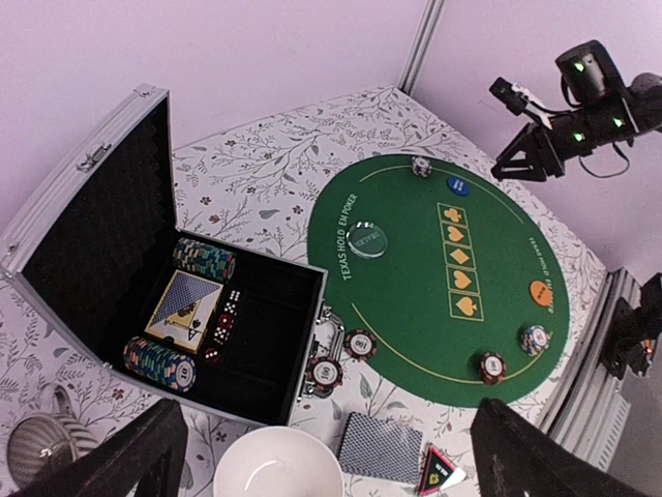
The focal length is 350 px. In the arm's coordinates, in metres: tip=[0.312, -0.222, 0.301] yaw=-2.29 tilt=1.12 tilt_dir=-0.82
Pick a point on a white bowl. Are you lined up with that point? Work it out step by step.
White bowl: at (274, 461)
Spot straight below the gripper: (274, 460)
Offset right in the image ≈ 0.001 m
Offset up in the image ≈ -0.001 m
Image right, in the arm's axes = (cos(yaw), sin(yaw)) = (cos(-2.29), sin(-2.29)) = (-0.659, -0.752)
Image up, in the arm's axes = (-sin(yaw), cos(yaw)) = (0.752, -0.659)
Move = offset right × image right + offset up × image up = 0.001 × (-0.659, -0.752) + (-0.001) × (0.752, -0.659) = (-0.001, 0.000) m
New position = tip + move = (0.312, -0.222) + (-0.001, 0.000) = (0.311, -0.222) m
Length of the move = √((-0.001)² + 0.000²) = 0.001 m
Lined up (within 0.02 m)? 0.001 < 0.02, so yes
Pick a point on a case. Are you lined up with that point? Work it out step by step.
Case: at (88, 245)
Spot straight below the gripper: (274, 460)
Offset right in the image ≈ -0.178 m
Offset up in the image ≈ 0.135 m
Image right, in the arm's axes = (cos(yaw), sin(yaw)) = (cos(-2.29), sin(-2.29)) = (-0.659, -0.752)
Image up, in the arm's axes = (-sin(yaw), cos(yaw)) = (0.752, -0.659)
Move = offset right × image right + offset up × image up = -0.178 × (-0.659, -0.752) + 0.135 × (0.752, -0.659) = (0.219, 0.045) m
New position = tip + move = (0.312, -0.222) + (0.219, 0.045) = (0.531, -0.177) m
Length of the move = √(0.219² + 0.045²) = 0.224 m
Lined up (within 0.02 m)? 0.224 ≥ 0.02, so no
